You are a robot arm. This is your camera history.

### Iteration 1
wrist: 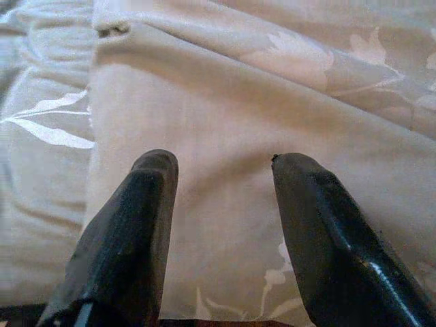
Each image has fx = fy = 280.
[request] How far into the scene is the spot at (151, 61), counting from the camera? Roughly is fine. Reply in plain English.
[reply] Maybe 17 cm.
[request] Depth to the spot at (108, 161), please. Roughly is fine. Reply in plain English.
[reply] It's roughly 17 cm from the lens.
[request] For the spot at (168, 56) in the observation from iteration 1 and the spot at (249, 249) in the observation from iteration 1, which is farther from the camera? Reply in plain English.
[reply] The spot at (168, 56) in the observation from iteration 1, by depth.
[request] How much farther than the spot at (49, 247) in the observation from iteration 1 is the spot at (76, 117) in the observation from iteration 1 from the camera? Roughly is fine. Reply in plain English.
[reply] The spot at (76, 117) in the observation from iteration 1 is farther by 4 cm.

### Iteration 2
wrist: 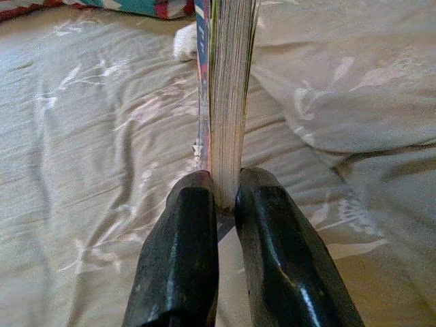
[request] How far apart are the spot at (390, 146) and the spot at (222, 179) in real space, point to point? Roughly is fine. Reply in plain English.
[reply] 23 cm or so.
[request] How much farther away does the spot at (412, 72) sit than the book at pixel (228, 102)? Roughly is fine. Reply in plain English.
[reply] Just about 18 cm.
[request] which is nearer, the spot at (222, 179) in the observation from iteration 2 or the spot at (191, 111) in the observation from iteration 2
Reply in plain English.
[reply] The spot at (222, 179) in the observation from iteration 2 sits closer.
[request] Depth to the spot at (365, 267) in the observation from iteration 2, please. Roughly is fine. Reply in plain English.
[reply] Around 28 cm.
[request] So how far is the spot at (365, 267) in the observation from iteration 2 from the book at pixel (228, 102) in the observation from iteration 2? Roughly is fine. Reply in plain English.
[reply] Close to 28 cm.
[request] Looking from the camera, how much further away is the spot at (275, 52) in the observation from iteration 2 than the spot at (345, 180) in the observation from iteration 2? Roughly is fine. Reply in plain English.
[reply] Just about 5 cm.
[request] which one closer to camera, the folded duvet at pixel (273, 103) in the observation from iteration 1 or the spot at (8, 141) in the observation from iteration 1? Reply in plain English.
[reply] The folded duvet at pixel (273, 103) in the observation from iteration 1 sits closer.
